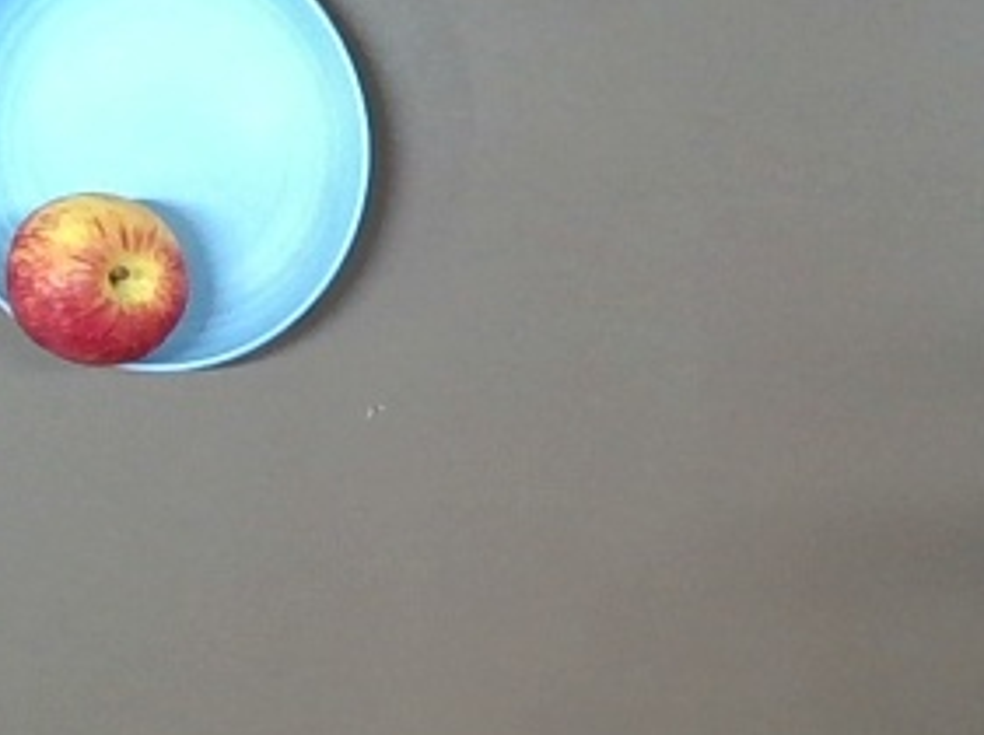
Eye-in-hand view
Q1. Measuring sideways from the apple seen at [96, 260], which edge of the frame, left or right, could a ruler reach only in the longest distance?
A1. right

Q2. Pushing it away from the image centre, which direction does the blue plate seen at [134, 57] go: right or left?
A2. left

